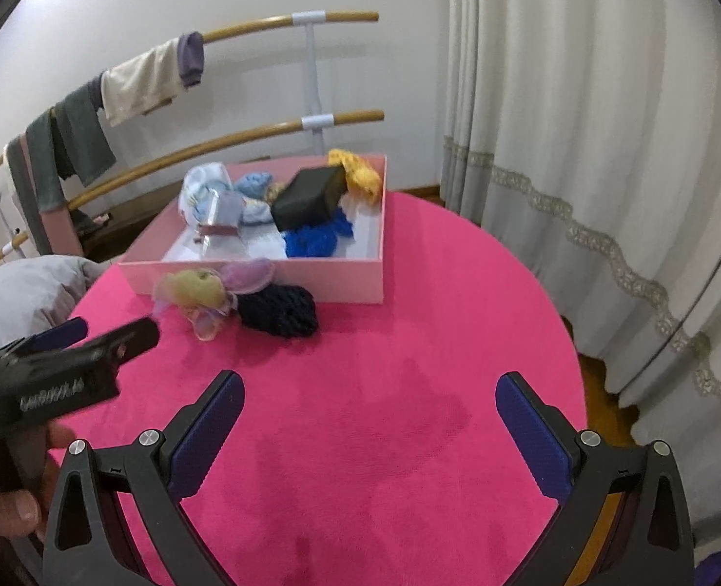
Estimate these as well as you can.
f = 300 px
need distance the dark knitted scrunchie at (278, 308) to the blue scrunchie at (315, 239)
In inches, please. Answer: 2.8 inches.
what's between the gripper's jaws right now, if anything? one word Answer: nothing
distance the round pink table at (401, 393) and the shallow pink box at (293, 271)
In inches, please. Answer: 4.9 inches.
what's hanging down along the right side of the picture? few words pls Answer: a pale grey curtain
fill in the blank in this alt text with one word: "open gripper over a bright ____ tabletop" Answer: pink
